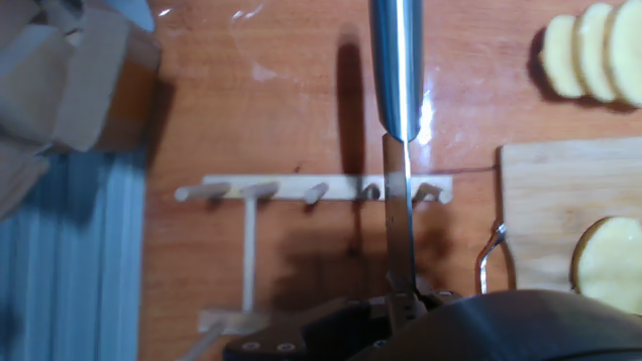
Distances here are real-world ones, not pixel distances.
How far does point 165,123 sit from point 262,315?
0.192 m

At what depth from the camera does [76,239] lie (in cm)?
42.6

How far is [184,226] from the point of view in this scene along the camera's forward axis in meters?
0.416

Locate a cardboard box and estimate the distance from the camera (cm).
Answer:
(81,81), 28.6 cm

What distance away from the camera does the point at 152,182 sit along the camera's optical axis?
41.9 centimetres

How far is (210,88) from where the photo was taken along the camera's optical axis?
41.2cm

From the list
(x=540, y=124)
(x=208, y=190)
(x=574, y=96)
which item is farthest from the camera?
(x=540, y=124)

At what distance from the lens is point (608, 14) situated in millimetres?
348

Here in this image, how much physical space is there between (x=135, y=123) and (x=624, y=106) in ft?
1.350

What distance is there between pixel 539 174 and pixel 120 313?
38.5 cm

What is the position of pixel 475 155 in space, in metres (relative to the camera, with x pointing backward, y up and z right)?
(-0.389, 0.021, 0.133)

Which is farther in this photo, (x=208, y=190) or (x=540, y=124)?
(x=540, y=124)

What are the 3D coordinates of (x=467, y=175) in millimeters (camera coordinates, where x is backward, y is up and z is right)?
(-390, 4, 126)

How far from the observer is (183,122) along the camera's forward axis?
16.34 inches

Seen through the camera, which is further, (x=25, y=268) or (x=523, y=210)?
(x=25, y=268)

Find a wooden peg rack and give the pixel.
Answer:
(313, 189)

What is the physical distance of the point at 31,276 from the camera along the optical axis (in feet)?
1.412

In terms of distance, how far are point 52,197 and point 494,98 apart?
1.333 feet

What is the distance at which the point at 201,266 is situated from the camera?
414 mm

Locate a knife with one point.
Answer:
[400, 226]
